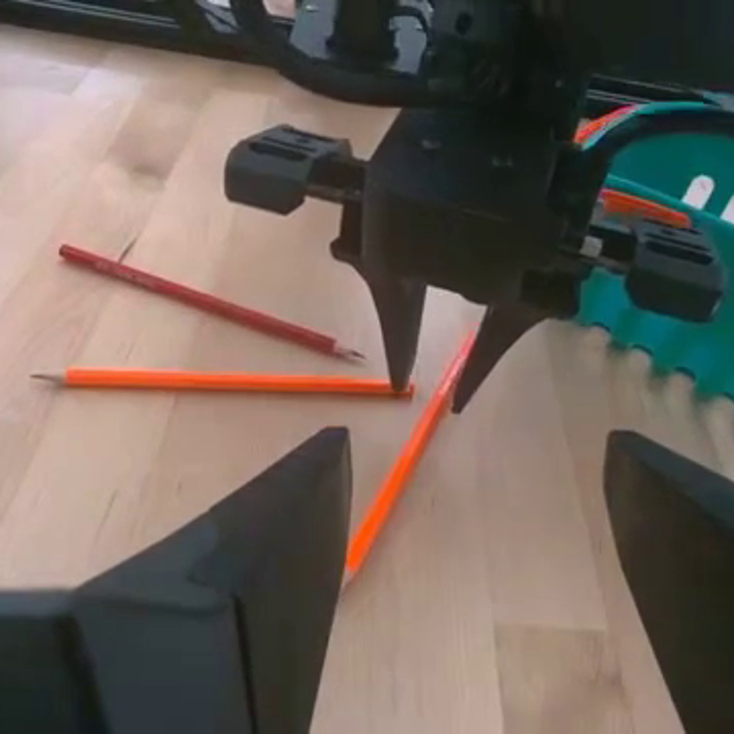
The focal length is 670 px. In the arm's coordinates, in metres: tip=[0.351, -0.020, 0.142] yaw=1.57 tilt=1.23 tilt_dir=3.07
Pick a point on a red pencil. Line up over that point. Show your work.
Red pencil: at (206, 302)
Spot straight below the gripper: below the picture
Gap right in the picture ≈ -0.094 m
Gap up in the picture ≈ 0.214 m
Picture right, in the arm's axes = (cos(yaw), sin(yaw)) = (cos(1.57), sin(1.57)) = (0.001, 1.000)
Picture up, in the arm's axes = (-sin(yaw), cos(yaw)) = (-1.000, 0.001)
Move = gap right × picture right + gap up × picture up = -0.094 × (0.001, 1.000) + 0.214 × (-1.000, 0.001) = (-0.214, -0.094) m
Target = tip + move = (0.351, -0.020) + (-0.214, -0.094) = (0.137, -0.114) m
Distance to move = √((-0.214)² + (-0.094)²) = 0.234 m
Already lined up (within 0.02 m)? 0.234 ≥ 0.02, so no
